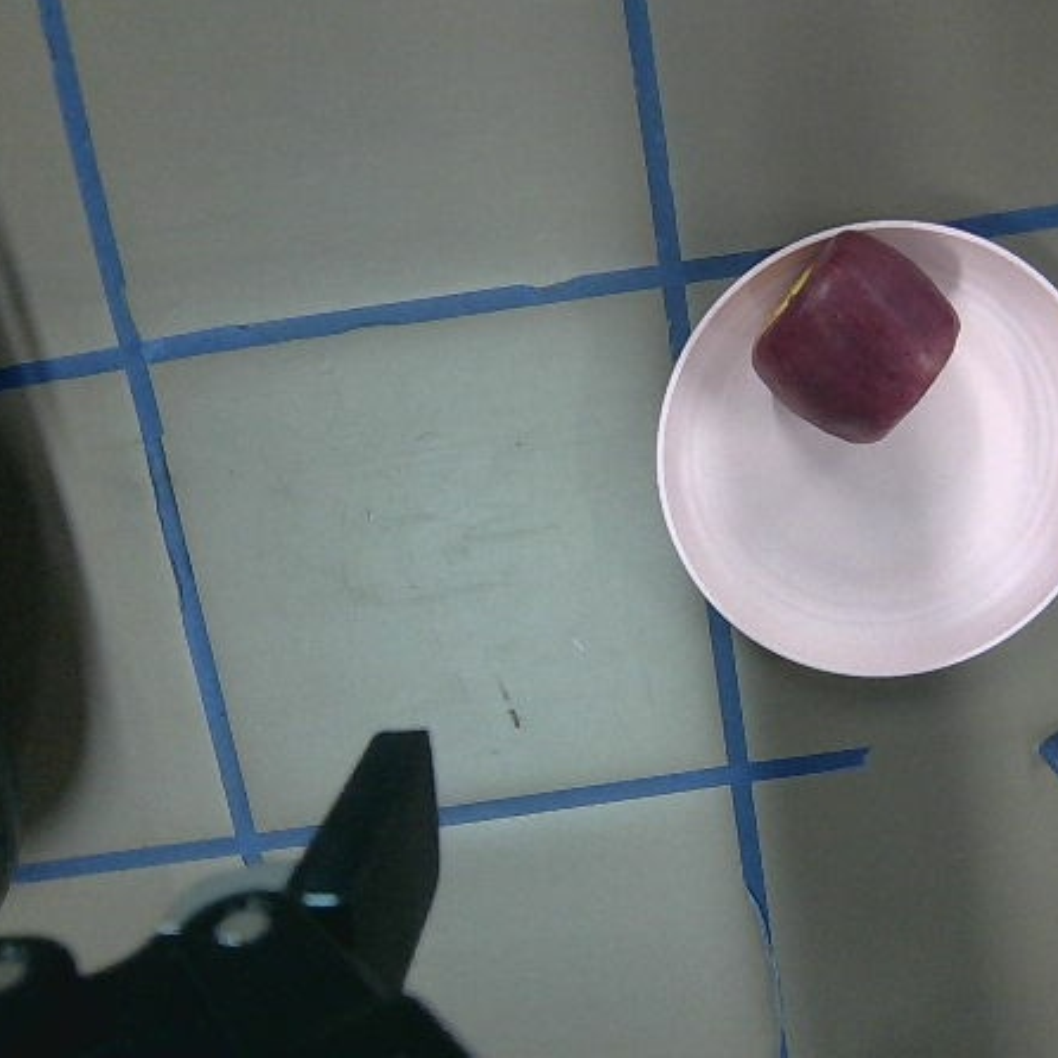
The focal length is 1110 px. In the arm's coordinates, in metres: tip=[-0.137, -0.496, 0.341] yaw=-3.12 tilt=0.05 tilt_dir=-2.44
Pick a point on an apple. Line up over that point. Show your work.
Apple: pixel (859, 335)
Going straight down, the gripper lands at: (701, 441)
Gap right in the picture ≈ 0.058 m
Gap up in the picture ≈ 0.047 m
Picture right, in the arm's axes = (cos(yaw), sin(yaw)) = (cos(-3.12), sin(-3.12)) = (-1.000, -0.022)
Picture up, in the arm's axes = (-sin(yaw), cos(yaw)) = (0.022, -1.000)
Move = gap right × picture right + gap up × picture up = 0.058 × (-1.000, -0.022) + 0.047 × (0.022, -1.000) = (-0.057, -0.048) m
New position = tip + move = (-0.137, -0.496) + (-0.057, -0.048) = (-0.194, -0.544) m
Distance to move = √((-0.057)² + (-0.048)²) = 0.075 m
Lined up before moving (within 0.02 m)? 0.075 ≥ 0.02, so no
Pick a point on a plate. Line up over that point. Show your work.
Plate: pixel (902, 539)
Going straight down, the gripper lands at: (701, 441)
Gap right in the picture ≈ 0.090 m
Gap up in the picture ≈ -0.048 m
Picture right, in the arm's axes = (cos(yaw), sin(yaw)) = (cos(-3.12), sin(-3.12)) = (-1.000, -0.022)
Picture up, in the arm's axes = (-sin(yaw), cos(yaw)) = (0.022, -1.000)
Move = gap right × picture right + gap up × picture up = 0.090 × (-1.000, -0.022) + (-0.048) × (0.022, -1.000) = (-0.091, 0.046) m
New position = tip + move = (-0.137, -0.496) + (-0.091, 0.046) = (-0.228, -0.450) m
Distance to move = √((-0.091)² + 0.046²) = 0.102 m
Lined up before moving (within 0.02 m)? 0.102 ≥ 0.02, so no
